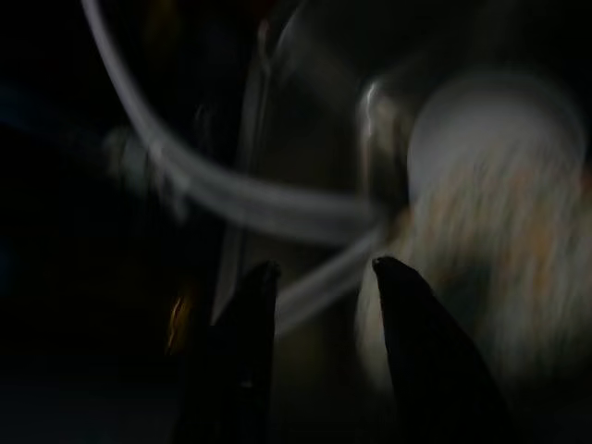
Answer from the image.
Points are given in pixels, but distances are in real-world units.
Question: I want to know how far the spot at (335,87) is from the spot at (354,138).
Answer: That's roughly 7.9 cm.

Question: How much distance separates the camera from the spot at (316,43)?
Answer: Close to 50.8 cm.

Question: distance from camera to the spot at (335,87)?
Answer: About 53.7 cm from the camera.

